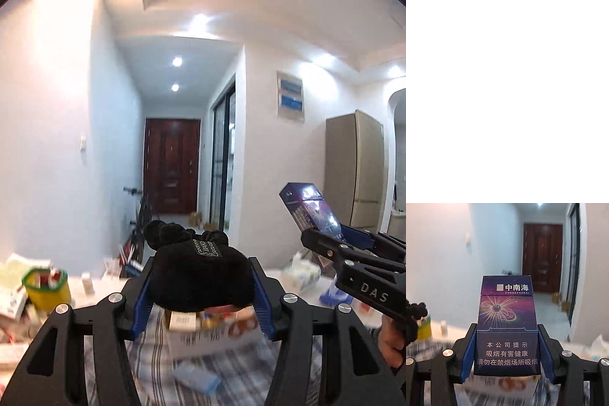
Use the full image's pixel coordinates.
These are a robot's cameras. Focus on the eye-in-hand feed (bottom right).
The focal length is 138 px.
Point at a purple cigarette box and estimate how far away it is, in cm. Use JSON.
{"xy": [507, 327], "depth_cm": 10.3}
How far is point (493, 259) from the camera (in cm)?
207.2
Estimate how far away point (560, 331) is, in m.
2.05
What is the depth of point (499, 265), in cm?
235.1
